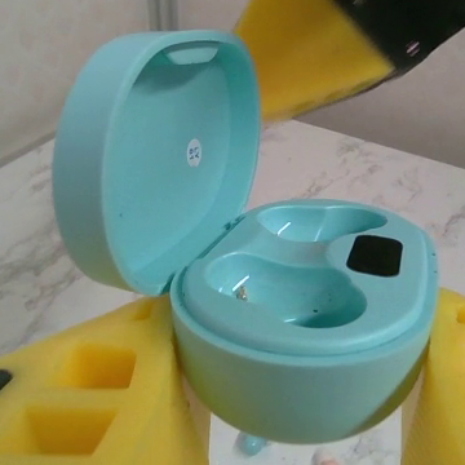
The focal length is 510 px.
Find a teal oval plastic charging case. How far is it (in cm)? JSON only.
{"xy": [300, 342], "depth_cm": 6.1}
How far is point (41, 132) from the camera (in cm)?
70.1
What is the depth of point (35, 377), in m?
0.062
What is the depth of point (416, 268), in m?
0.080
